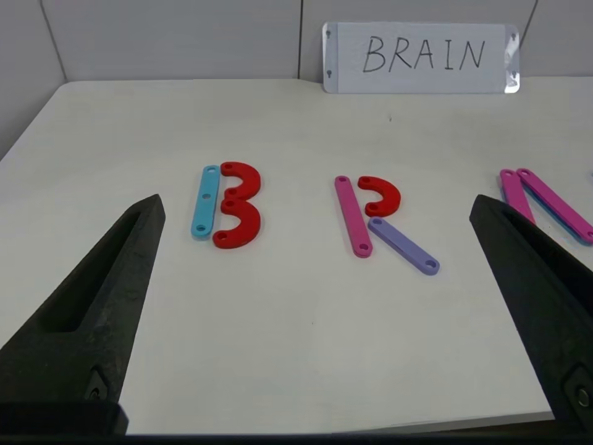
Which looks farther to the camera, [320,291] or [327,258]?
[327,258]

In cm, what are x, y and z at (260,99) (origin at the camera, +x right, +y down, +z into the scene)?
(-5.6, -19.4, 62.5)

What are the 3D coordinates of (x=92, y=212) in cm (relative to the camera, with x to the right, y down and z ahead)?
(-21.5, -1.1, 41.5)

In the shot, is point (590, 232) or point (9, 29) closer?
point (590, 232)

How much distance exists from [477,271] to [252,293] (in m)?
0.209

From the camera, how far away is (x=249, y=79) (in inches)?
26.76

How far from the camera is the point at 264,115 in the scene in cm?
58.3

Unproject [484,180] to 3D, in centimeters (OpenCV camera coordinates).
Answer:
(22.8, -5.1, 48.5)

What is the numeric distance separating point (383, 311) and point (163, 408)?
0.185m

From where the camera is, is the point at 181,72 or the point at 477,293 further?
the point at 181,72

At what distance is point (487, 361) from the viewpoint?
0.308m

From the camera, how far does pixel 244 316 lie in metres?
0.329

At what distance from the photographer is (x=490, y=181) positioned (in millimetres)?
484

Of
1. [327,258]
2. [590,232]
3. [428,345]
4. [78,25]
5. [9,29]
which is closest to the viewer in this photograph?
[428,345]

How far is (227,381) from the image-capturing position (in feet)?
0.945

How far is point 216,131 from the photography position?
1.790 ft

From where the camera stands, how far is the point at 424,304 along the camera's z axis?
13.58 inches

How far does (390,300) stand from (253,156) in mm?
257

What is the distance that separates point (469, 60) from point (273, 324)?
0.572m

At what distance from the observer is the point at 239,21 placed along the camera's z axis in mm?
618

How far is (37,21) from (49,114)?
5.53 inches

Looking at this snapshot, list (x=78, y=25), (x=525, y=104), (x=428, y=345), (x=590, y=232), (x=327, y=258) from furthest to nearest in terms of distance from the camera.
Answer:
(x=525, y=104) > (x=78, y=25) > (x=590, y=232) > (x=327, y=258) > (x=428, y=345)

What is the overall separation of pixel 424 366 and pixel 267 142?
0.341m
